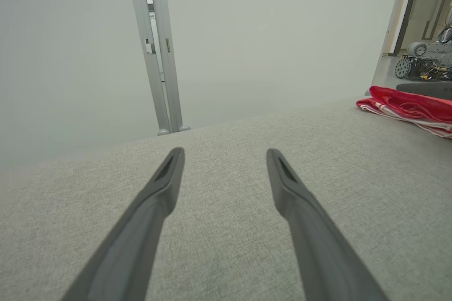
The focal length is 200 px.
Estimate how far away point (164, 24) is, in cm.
53.7
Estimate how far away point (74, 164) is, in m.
0.277
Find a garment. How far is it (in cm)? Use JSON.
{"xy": [419, 110], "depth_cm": 33.1}
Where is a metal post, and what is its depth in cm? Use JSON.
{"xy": [160, 67], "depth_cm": 58.4}
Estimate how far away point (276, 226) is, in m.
0.171
